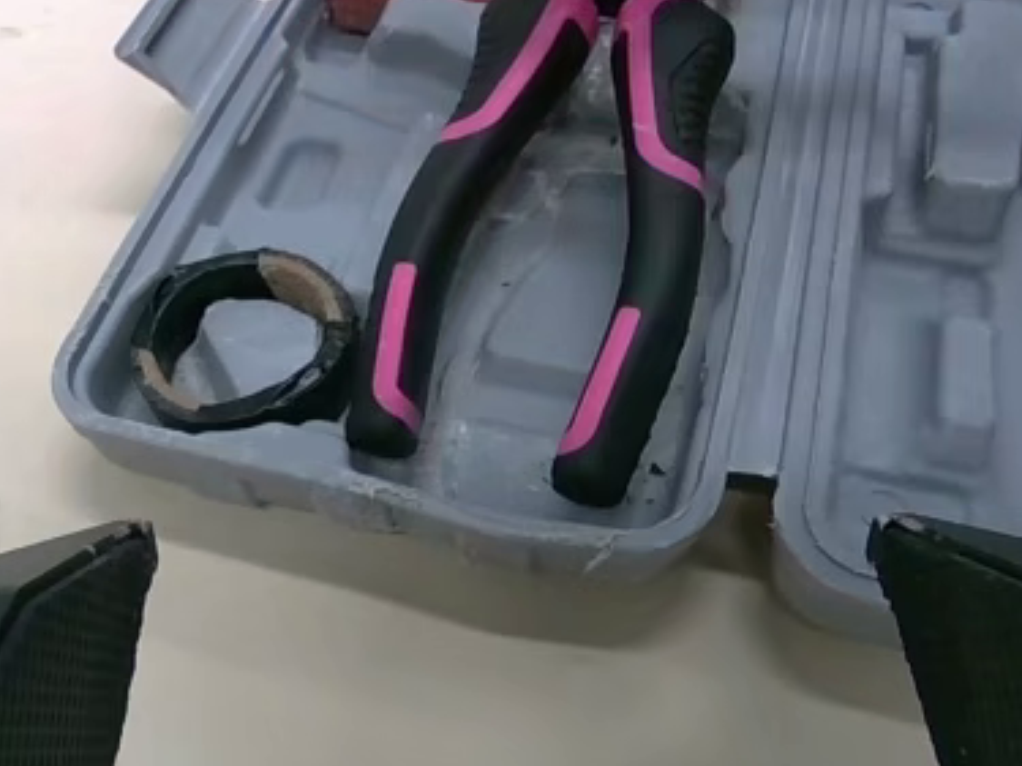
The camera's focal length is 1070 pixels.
| object width the black tape roll (cm) | 4.2 |
